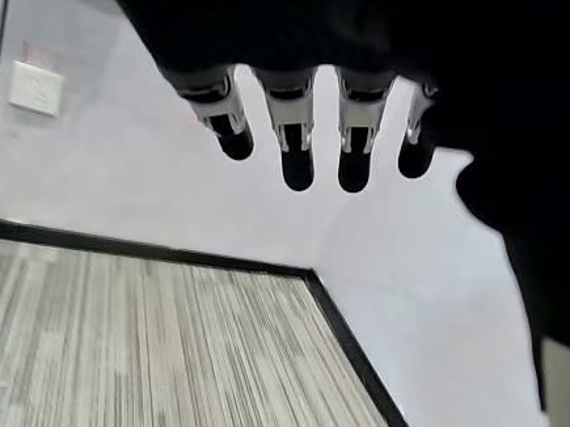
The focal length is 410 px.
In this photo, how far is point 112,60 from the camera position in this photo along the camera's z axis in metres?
0.750

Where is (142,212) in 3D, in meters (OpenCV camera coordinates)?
(-0.296, 0.000, 0.907)

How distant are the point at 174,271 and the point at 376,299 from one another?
1.384 feet

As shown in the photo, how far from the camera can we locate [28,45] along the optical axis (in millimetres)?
706

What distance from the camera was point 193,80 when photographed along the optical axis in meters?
0.120

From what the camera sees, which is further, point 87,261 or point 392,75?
point 87,261

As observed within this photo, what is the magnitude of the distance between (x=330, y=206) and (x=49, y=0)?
2.181 ft

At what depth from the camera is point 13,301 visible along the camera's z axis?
66.6 centimetres

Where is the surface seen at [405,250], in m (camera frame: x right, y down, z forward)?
(0.244, 0.076, 0.798)

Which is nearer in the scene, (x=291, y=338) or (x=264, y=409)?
(x=264, y=409)

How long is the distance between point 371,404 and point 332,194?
49.0cm

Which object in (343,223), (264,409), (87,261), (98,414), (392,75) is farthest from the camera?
(343,223)

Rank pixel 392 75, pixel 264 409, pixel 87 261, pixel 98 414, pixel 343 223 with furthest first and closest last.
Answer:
pixel 343 223
pixel 87 261
pixel 264 409
pixel 98 414
pixel 392 75

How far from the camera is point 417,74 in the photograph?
68 mm

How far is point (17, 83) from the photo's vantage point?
28.72 inches

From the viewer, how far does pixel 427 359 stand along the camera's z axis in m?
0.680

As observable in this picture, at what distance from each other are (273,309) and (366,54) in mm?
856

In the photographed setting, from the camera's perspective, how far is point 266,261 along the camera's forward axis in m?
1.061

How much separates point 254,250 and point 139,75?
0.465 metres

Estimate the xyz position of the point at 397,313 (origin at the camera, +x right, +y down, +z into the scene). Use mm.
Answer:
(219, 195, 766)

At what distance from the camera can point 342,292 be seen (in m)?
0.913

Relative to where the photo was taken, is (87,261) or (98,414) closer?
(98,414)

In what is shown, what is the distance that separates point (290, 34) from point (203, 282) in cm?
84.4
